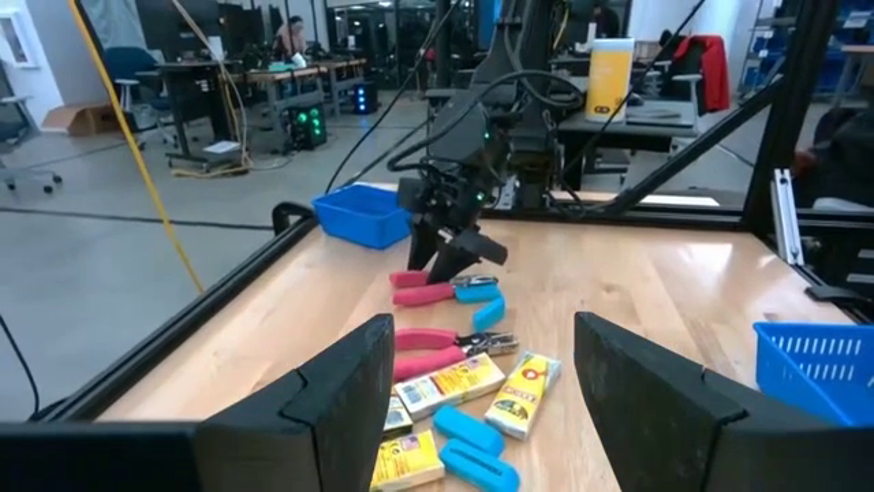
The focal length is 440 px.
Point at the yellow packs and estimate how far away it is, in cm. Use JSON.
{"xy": [526, 391], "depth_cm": 37.0}
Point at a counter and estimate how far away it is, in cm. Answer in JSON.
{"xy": [656, 301], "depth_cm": 52.1}
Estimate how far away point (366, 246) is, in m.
0.671
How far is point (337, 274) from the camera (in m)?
0.596
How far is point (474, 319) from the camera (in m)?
0.468
